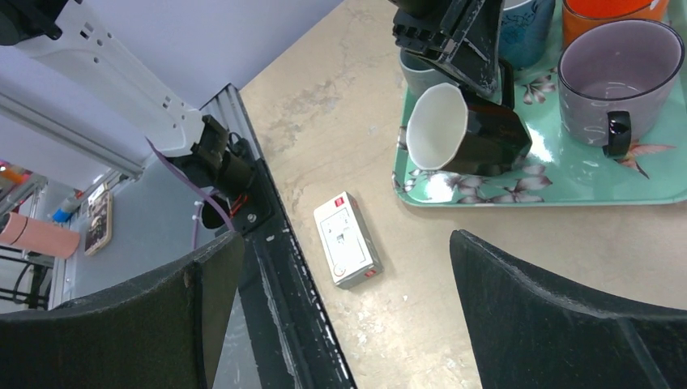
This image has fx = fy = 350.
[request] To move the blue mug located at column 521, row 52 closer to the middle of the picture, which way would it have to go, left or right?
[reply] left
[request] Sliding the green flowered tray located at column 569, row 176 straight sideways out of the frame, which way is the longer trip, right or left?
[reply] left
